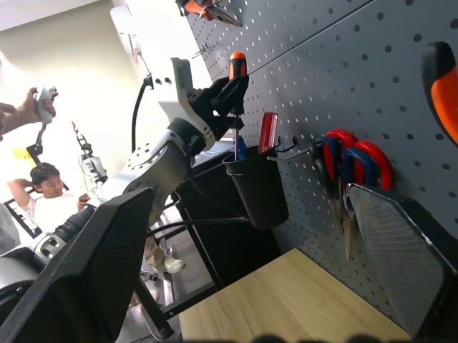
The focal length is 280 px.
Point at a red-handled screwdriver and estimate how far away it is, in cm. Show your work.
Location: (267, 133)
Edge pixels: (266, 151), (271, 112)
Span in the image = sqrt((271 - 266)^2 + (151 - 112)^2) = 39 px
Physical span: about 5.4 cm
Distance from the camera = focal length * physical span / span in the image = 280 * 5.4 / 39 = 38.8 cm
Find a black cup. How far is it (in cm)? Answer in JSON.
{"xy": [256, 184], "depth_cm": 39.8}
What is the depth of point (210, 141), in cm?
33.8
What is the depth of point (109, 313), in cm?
6.8
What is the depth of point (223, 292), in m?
0.580
